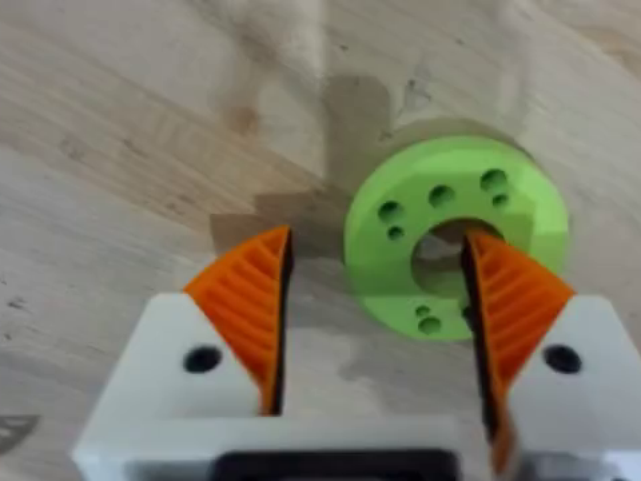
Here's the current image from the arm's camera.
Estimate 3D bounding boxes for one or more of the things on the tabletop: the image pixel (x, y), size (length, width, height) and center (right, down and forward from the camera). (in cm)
- green ring: [423, 186]; [8.6, 8.0, 2.0]; [5.0, -0.2, 19.3] cm

